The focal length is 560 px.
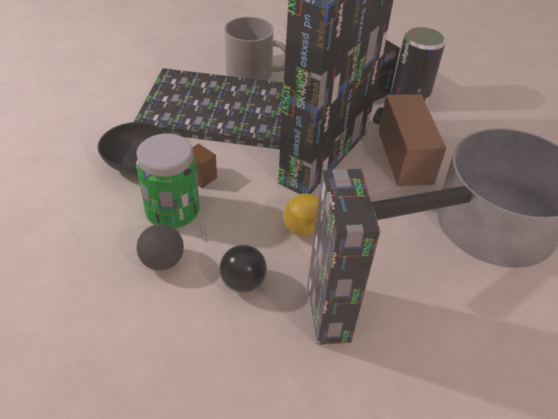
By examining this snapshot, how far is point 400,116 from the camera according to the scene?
81.9 centimetres

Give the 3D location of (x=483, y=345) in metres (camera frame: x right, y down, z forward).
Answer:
(0.234, 0.155, 0.642)

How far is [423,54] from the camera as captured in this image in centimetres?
87.1

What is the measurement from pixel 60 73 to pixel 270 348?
64.8 centimetres

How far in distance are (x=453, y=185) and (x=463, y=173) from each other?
110mm

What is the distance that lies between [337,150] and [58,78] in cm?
51.3

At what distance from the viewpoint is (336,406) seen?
58.4 cm

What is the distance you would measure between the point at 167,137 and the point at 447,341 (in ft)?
1.36

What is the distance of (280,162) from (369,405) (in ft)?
1.13

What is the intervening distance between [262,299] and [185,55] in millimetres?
562

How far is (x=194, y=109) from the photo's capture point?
900mm

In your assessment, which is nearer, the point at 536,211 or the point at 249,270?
the point at 249,270

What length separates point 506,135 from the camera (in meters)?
0.77

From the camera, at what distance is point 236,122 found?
2.895 feet

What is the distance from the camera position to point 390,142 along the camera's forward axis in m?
0.84

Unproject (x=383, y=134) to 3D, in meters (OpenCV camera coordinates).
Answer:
(0.164, -0.118, 0.880)

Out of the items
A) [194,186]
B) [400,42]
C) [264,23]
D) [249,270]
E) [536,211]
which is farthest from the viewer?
[400,42]

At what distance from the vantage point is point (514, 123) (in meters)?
0.94

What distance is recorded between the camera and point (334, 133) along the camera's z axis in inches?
30.48

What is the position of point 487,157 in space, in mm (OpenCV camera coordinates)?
(299, -74, 802)

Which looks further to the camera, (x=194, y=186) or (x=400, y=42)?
(x=400, y=42)

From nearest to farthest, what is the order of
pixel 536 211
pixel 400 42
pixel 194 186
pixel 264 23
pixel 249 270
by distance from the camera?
pixel 249 270
pixel 194 186
pixel 536 211
pixel 264 23
pixel 400 42
